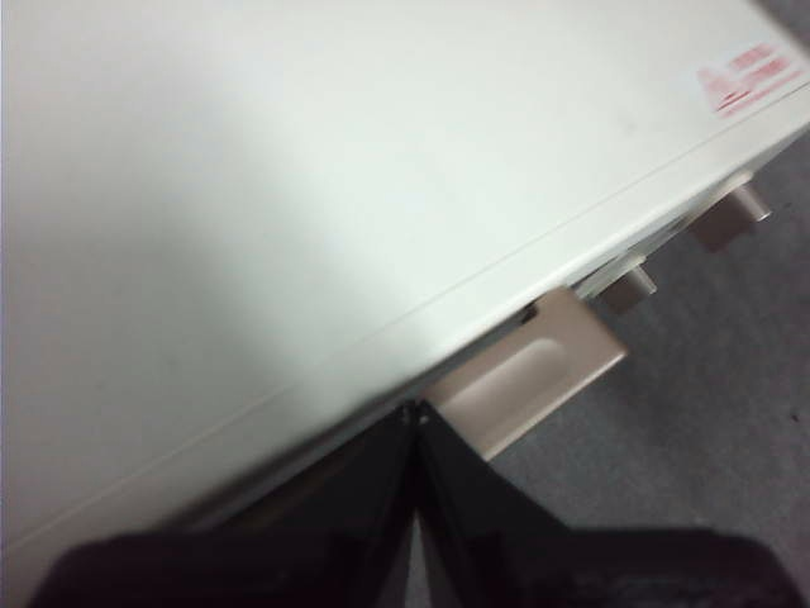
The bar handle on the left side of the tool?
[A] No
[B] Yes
[A]
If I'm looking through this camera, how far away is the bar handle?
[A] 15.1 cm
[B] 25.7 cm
[A]
